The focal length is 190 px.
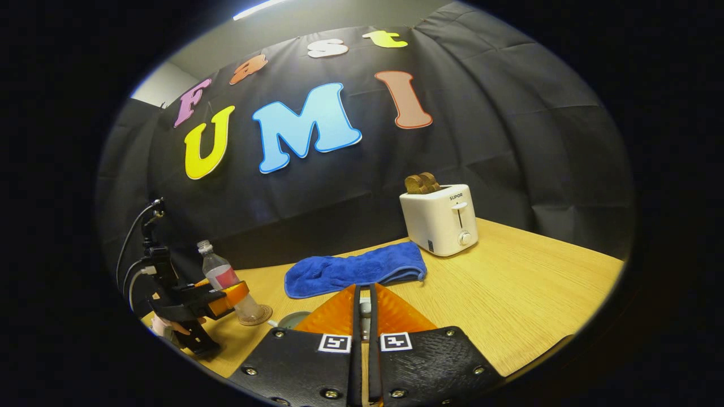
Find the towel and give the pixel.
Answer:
[353,270]

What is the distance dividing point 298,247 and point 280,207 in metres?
0.167

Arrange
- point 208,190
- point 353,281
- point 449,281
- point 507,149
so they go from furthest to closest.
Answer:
1. point 208,190
2. point 507,149
3. point 353,281
4. point 449,281

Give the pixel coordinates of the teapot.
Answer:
[292,320]

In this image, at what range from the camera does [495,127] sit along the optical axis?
0.478m

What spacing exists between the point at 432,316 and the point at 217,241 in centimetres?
79.5

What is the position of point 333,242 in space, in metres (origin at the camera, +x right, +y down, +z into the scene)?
(-0.098, 0.126, 0.582)

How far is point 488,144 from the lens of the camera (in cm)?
51.8

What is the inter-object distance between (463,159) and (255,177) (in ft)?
2.506

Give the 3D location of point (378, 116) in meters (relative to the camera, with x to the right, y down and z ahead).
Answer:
(0.052, -0.366, 0.560)

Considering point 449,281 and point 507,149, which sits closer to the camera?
point 449,281

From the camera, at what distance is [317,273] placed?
0.386m

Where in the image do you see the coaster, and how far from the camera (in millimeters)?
(266, 312), 266 millimeters

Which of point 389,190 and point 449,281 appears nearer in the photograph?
point 449,281

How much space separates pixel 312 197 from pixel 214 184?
0.426 m

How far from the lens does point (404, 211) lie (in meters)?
0.527

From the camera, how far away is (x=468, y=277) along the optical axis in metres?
0.252

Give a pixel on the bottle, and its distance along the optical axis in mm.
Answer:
[222, 277], 208 mm

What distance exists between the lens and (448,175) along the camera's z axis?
0.599m

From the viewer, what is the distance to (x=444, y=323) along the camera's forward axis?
169 mm

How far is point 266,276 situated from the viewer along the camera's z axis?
49.3cm
